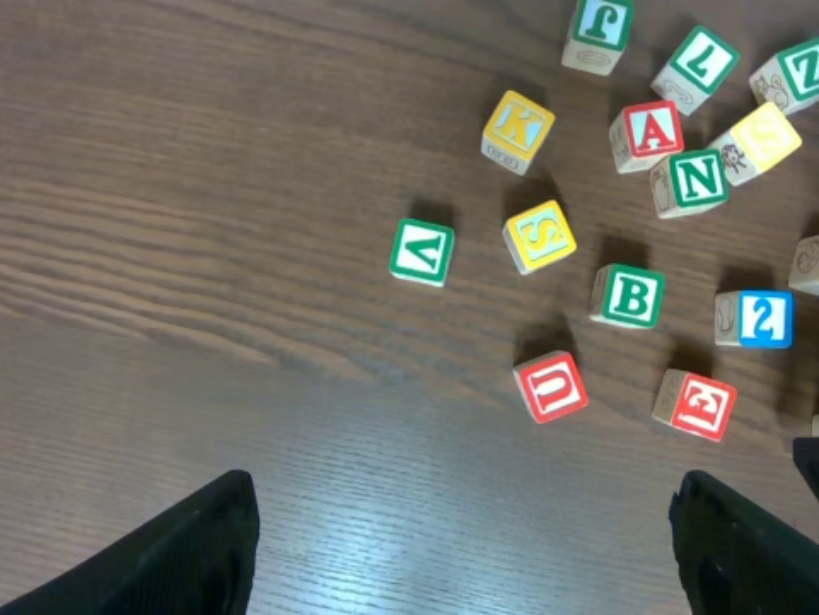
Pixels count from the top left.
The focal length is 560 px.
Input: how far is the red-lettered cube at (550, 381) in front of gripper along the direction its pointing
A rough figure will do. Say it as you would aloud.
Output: eighteen centimetres
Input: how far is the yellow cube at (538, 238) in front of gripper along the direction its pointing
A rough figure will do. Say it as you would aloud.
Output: twenty-one centimetres
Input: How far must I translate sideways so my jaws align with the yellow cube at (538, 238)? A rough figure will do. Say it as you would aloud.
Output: right by four centimetres
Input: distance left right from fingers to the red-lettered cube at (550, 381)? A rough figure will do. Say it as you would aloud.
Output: right by five centimetres
